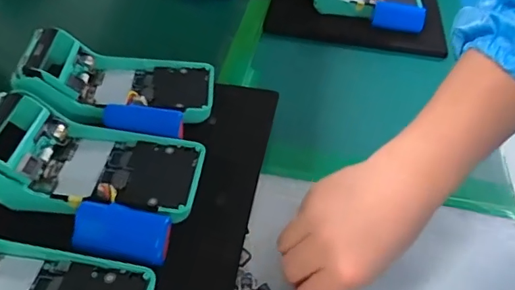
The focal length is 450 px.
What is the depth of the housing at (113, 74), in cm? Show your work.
Edge pixels: (17, 64), (211, 110)
Physical size ≈ 19.0 cm
Size in the image = √((211 - 17)² + (110 - 64)²) = 199 px
Distance from the camera = focal length · physical size / size in the image = 450 · 19.0 / 199 = 43.0 cm
